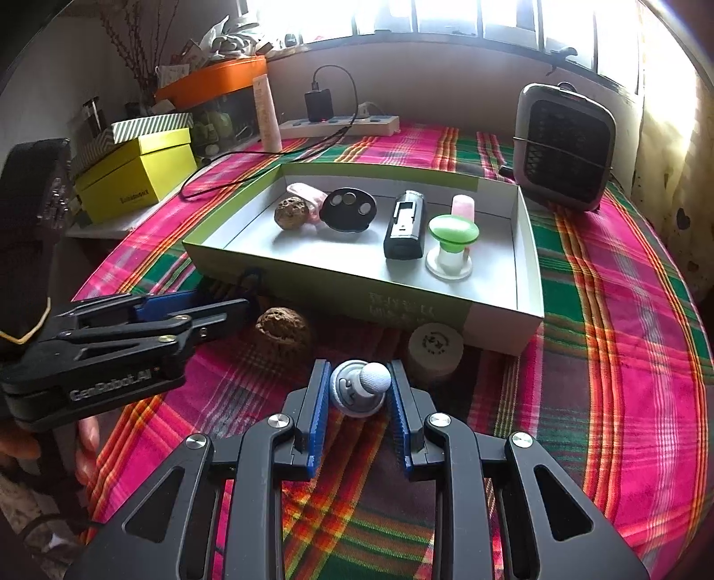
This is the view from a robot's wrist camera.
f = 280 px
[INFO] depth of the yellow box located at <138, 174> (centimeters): 32.3
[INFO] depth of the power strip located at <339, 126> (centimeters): 43.0
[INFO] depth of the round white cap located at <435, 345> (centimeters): 12.5
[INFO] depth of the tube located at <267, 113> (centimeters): 36.0
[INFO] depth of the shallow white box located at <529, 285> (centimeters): 13.7
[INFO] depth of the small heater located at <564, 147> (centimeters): 18.7
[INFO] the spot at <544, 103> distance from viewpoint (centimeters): 17.1
